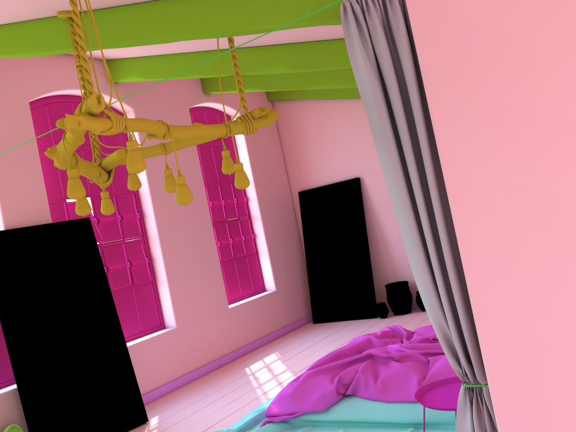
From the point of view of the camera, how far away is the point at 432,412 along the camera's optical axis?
176 inches

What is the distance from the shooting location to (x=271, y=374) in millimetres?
7018

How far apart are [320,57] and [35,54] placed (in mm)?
2548

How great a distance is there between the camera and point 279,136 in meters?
10.3

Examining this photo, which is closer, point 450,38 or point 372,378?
point 450,38

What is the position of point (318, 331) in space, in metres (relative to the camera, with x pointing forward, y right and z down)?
(9.10, 0.46, 1.76)

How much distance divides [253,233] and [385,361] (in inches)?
188

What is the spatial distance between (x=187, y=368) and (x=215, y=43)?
4.01m

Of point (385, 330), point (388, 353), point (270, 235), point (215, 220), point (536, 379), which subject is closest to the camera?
point (536, 379)

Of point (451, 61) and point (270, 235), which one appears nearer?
point (451, 61)

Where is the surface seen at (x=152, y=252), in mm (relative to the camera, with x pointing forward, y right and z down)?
(7527, -1735, 466)

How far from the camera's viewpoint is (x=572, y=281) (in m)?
2.56

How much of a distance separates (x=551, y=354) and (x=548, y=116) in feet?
3.36

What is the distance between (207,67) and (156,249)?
2.44 metres

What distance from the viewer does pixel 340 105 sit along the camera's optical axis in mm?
9642

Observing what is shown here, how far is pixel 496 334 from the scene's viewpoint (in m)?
2.75

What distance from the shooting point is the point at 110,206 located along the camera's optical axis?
4265 millimetres

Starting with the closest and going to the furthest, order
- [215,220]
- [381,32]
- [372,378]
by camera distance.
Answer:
[381,32] < [372,378] < [215,220]

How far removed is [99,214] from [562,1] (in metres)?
5.70

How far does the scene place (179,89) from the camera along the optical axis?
8282 mm

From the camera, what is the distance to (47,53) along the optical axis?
188 inches

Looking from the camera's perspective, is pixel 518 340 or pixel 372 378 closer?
pixel 518 340

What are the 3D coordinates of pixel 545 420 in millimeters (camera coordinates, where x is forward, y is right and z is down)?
(2672, 1133, 900)
